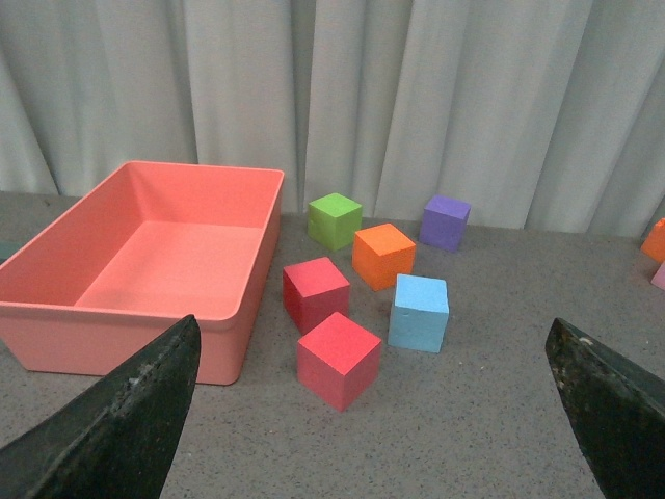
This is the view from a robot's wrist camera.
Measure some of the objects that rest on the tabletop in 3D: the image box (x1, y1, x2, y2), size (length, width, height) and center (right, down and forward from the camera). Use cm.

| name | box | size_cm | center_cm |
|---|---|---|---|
| pink cube | [297, 313, 381, 412] | [6.3, 5.8, 6.0] | [0.6, 11.6, 41.1] |

